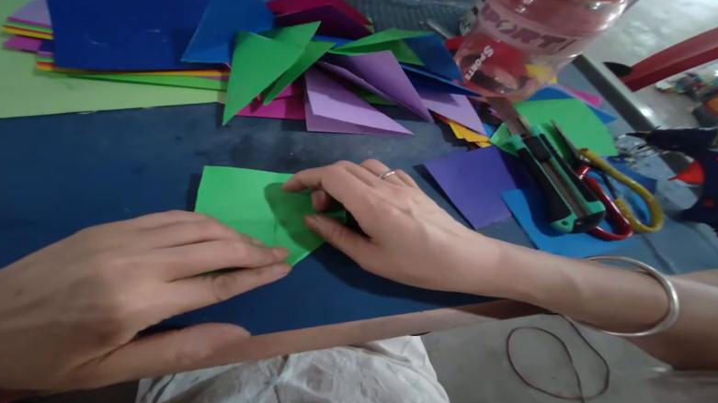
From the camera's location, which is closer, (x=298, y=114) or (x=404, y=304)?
(x=404, y=304)

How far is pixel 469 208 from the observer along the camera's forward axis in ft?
0.822

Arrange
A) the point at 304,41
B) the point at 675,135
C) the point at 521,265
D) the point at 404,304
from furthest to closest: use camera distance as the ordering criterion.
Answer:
the point at 675,135
the point at 304,41
the point at 404,304
the point at 521,265

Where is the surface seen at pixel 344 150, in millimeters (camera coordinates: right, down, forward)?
(-14, -60, 257)

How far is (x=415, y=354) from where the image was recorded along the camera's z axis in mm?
450

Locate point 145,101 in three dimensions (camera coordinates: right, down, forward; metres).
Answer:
(-0.179, -0.111, 0.231)

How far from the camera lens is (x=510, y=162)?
0.292 meters

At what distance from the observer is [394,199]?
17.6 centimetres

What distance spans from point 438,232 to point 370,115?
0.551 ft

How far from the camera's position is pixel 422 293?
0.200 m

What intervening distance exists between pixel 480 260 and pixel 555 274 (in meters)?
0.044

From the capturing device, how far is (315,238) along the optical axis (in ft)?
0.664

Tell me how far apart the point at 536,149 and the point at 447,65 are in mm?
152

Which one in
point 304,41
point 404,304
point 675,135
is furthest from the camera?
point 675,135

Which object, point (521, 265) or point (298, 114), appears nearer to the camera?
point (521, 265)

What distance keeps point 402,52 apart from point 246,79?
174mm

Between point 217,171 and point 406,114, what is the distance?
0.201 metres

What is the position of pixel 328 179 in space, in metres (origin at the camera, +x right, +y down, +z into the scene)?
(-0.019, -0.018, 0.178)

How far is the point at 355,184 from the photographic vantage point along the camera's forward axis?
0.176 meters

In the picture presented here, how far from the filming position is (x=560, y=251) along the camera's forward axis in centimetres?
25.3

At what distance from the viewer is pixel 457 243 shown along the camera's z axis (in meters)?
0.168

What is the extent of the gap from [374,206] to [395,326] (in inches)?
4.24

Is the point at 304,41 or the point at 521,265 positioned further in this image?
the point at 304,41
